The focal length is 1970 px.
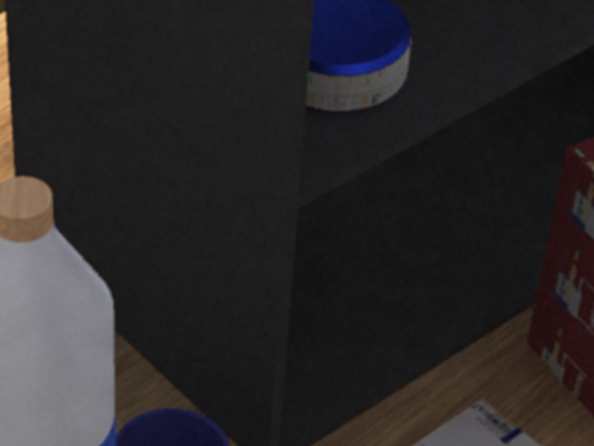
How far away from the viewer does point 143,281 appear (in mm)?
1243

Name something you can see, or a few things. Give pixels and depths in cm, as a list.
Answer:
- can [355,48]: 111.5 cm

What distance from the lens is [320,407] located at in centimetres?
125.9

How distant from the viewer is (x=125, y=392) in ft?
4.164

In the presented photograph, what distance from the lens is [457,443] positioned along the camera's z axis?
4.115 feet

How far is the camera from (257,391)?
118.9 centimetres

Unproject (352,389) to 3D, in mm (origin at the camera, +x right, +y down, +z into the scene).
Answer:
(36, 108, 1272)

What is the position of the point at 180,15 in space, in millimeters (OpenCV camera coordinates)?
(-64, -113, 1070)

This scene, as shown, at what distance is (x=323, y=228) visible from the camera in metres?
1.381

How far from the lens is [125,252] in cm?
124.5

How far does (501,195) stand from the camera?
141.6 centimetres
